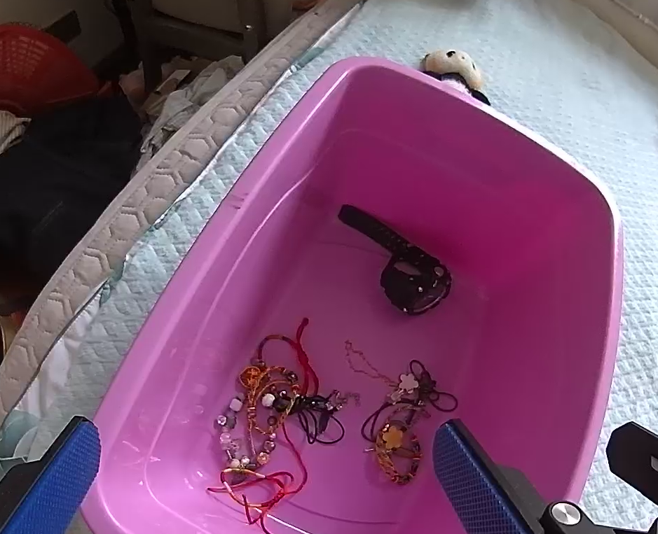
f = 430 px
Depth to the pink tub located at x=609, y=283, please. Measure in millimetres. No need to be exact. Answer: Roughly 255 millimeters.
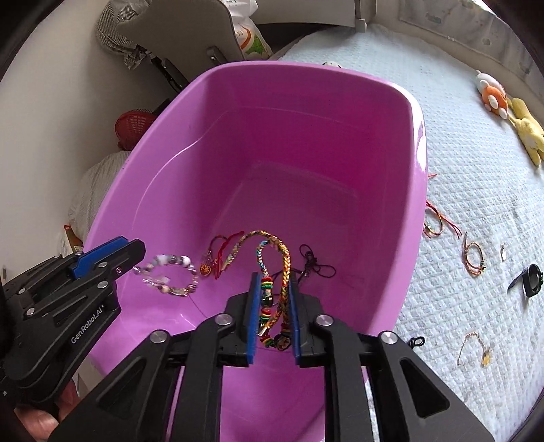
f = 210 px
Depth to the spot at pixel x=210, y=171, please. Measure in millimetres. No need to be exact. Answer: Roughly 281 millimeters.
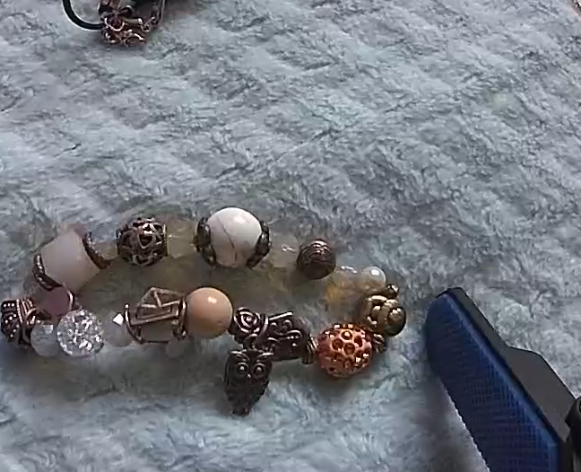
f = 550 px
Depth to the spot at pixel x=384, y=266, please. Measure in millimetres. No need to be exact. Answer: Roughly 119 millimeters.
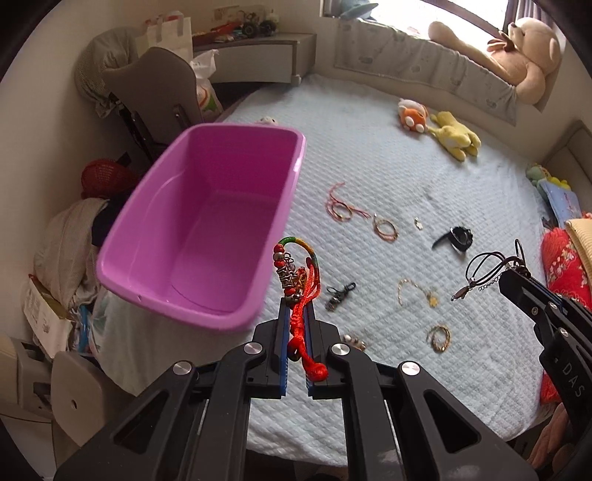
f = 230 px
Depth to the spot at pixel x=293, y=173, please. Measure in millimetres. No need to be exact. Answer: Roughly 316 millimeters.
